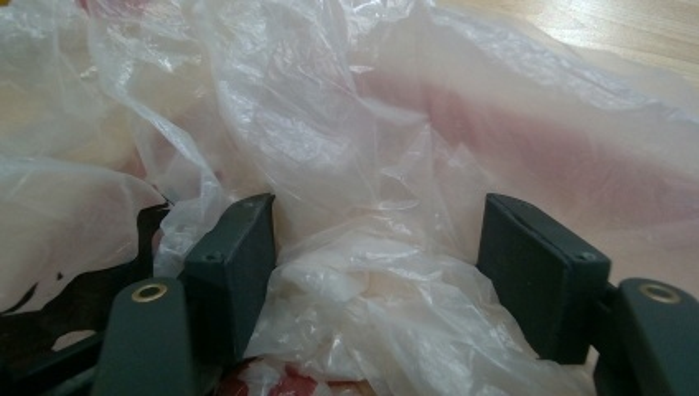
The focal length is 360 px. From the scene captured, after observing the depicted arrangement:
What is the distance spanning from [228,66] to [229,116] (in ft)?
0.072

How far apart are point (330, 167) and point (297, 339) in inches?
1.94

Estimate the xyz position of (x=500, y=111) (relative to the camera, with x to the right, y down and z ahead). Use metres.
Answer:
(0.052, -0.029, 0.122)

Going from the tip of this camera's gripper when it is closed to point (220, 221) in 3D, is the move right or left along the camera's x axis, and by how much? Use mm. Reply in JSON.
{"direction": "left", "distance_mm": 40}

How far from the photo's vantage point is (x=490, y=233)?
0.097 meters

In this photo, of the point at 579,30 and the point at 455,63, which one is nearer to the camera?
the point at 455,63

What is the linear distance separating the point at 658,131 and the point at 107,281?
0.557 feet

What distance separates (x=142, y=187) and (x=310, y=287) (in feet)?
0.188

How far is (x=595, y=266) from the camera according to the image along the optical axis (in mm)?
68

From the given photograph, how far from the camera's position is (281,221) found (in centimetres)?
10.7

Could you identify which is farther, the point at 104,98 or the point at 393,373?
the point at 104,98

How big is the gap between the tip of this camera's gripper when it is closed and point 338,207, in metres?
0.013

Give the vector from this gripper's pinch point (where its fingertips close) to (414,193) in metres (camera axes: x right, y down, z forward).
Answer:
(0.012, -0.008, 0.002)

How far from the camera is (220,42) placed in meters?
0.133

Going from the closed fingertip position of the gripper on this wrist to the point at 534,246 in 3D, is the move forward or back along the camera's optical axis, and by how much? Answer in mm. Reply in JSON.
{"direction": "back", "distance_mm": 34}

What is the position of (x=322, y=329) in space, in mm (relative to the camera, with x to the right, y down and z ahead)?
(-6, 32, 87)

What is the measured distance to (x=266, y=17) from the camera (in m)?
0.137

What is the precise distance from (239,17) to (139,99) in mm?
49

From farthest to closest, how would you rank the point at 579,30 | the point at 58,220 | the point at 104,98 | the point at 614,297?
the point at 579,30, the point at 104,98, the point at 58,220, the point at 614,297

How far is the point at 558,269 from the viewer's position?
0.237ft

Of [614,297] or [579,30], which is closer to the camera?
[614,297]

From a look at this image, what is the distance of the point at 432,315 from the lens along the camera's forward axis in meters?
0.086

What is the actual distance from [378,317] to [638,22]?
191 millimetres

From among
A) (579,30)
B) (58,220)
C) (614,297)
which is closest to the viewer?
(614,297)

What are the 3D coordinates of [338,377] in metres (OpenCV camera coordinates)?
(-0.002, 0.041, 0.083)

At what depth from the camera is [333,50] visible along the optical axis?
0.430ft

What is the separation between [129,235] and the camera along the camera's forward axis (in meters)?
0.095
